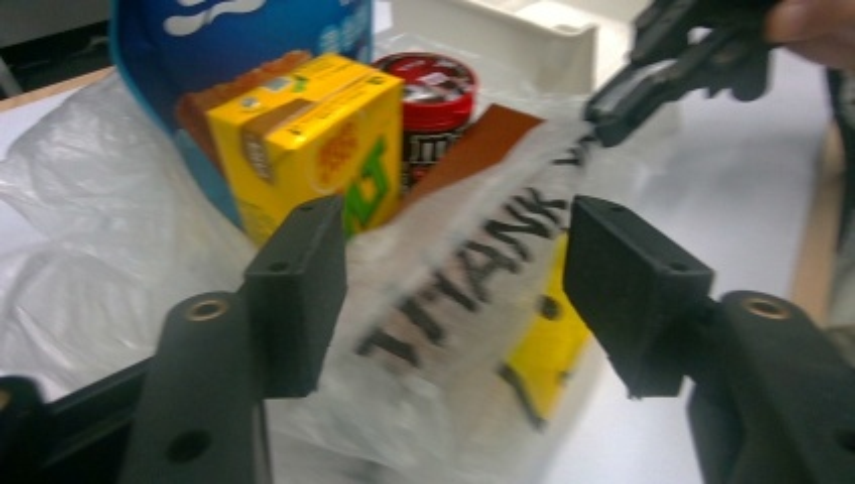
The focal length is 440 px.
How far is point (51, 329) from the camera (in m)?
0.198
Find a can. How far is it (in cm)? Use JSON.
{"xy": [440, 83], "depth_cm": 23.8}
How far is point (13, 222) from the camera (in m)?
0.250
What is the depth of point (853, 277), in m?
0.269
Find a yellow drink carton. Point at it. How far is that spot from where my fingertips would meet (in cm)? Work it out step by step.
Where the fingertips would meet: pixel (447, 222), depth ≈ 10.8 cm
Yellow drink carton: pixel (307, 134), depth ≈ 14.2 cm
Forward = object depth - fingertip depth = 14.2 - 10.8 = 3.4 cm
Right of the fingertips ≈ -4.4 cm
Down from the fingertips ≈ -3.0 cm
Total distance = √(forward² + right² + down²) = √(3.4² + (-4.4)² + (-3.0)²) = 6.3 cm
